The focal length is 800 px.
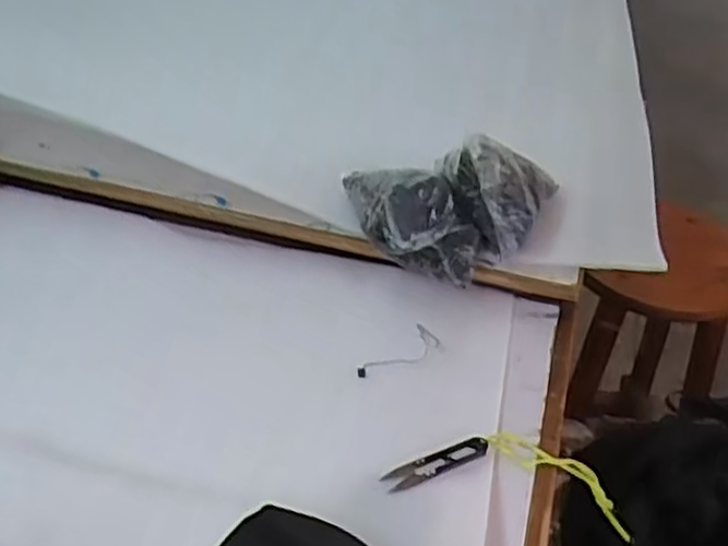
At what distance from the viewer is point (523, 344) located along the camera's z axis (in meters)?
0.811

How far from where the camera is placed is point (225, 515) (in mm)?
614

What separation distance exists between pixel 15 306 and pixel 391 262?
1.217 ft

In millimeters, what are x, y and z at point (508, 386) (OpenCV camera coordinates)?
(142, 111, 790)

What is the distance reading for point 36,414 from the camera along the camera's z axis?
2.313ft

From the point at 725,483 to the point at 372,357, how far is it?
37.5 centimetres

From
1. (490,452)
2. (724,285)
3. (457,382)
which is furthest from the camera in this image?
(724,285)

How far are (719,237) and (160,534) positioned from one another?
984 mm

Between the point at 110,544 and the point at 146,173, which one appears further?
the point at 146,173

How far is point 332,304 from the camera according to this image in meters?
0.794

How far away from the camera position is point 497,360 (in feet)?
2.617

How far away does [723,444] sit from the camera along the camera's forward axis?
2.956 feet

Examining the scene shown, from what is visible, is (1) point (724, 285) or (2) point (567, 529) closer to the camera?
(2) point (567, 529)

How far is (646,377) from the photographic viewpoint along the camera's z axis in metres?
1.582

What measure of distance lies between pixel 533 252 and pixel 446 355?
14.9cm

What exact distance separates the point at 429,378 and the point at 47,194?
489 mm

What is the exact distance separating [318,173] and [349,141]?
17.0 centimetres

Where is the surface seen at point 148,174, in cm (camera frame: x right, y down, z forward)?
(-23.5, -10.8, 88.3)

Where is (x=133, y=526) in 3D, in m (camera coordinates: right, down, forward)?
(-0.177, 0.196, 0.620)

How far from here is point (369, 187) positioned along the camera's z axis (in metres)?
0.845

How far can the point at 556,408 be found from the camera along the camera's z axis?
2.423 feet

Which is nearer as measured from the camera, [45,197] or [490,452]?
[490,452]

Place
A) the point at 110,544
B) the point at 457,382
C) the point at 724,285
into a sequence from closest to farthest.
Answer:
the point at 110,544 < the point at 457,382 < the point at 724,285
